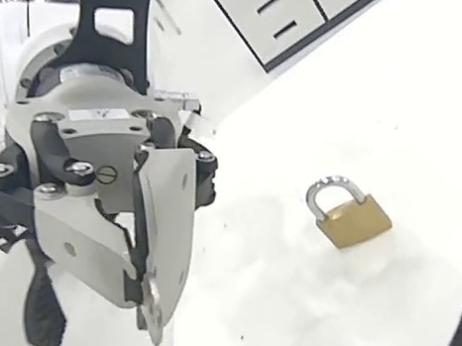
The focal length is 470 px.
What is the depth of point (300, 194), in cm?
42.4
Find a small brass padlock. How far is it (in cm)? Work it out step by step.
Location: (361, 219)
Opposite edges: (321, 230), (366, 195)
Size in the image = sqrt((366 - 321)^2 + (230 - 195)^2) = 57 px
True size ≈ 4.0 cm
Depth = focal length * true size / size in the image = 470 * 4.0 / 57 = 33.0 cm
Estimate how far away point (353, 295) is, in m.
0.319
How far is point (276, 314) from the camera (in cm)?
35.3
